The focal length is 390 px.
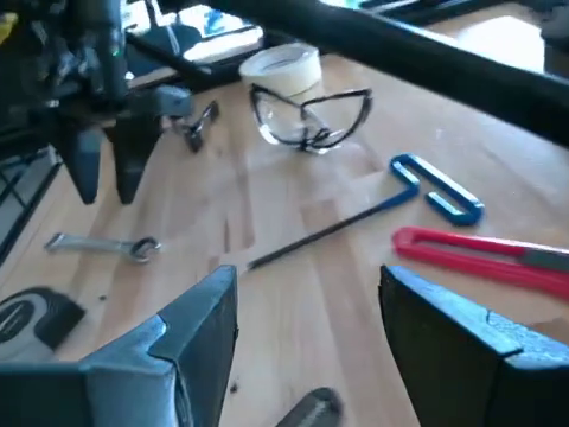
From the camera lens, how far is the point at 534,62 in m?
0.450

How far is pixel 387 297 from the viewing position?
0.323 ft

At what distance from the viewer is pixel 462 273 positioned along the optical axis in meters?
0.259

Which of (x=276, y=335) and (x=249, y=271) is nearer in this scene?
(x=276, y=335)

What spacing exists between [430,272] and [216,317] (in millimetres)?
220

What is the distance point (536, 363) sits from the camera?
56 millimetres

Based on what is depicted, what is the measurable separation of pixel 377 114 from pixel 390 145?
2.66 inches

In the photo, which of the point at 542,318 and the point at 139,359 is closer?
the point at 139,359

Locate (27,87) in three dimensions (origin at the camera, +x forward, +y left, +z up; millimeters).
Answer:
(274, 188, 93)

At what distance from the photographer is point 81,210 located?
44.0 cm

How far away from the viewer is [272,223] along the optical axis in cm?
34.3

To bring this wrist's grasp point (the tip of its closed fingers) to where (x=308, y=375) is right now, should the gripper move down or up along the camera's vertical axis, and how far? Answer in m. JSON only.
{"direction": "down", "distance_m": 0.079}

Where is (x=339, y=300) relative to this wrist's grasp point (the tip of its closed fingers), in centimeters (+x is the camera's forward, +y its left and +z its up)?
(15.6, -3.0, -4.1)

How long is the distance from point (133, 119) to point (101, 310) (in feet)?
0.532

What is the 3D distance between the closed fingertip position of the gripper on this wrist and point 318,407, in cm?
12.9

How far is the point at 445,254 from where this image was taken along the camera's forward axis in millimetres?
263

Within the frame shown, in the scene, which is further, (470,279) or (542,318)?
(470,279)

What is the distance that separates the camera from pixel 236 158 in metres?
0.445

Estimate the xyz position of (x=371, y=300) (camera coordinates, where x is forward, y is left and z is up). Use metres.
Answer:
(0.260, -0.059, -0.059)

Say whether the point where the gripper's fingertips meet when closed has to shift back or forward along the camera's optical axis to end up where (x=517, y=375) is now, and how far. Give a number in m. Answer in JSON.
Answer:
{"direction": "back", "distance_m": 0.055}

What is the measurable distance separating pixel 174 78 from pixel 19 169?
267.5 centimetres

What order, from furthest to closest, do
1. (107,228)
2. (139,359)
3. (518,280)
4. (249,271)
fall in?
(107,228)
(249,271)
(518,280)
(139,359)

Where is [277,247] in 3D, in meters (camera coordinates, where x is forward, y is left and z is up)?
(0.318, 0.005, -0.028)

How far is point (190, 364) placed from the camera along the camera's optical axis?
0.211 feet

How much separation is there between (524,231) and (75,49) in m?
0.358

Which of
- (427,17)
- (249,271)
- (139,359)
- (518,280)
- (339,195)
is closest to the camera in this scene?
(139,359)

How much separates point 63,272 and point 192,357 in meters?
0.355
